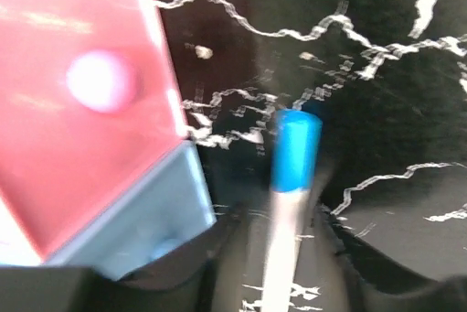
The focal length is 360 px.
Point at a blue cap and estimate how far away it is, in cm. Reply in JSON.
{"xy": [298, 127], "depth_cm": 12.4}
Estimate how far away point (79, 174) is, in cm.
10.3
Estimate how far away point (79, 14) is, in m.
0.103
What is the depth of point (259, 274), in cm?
18.7
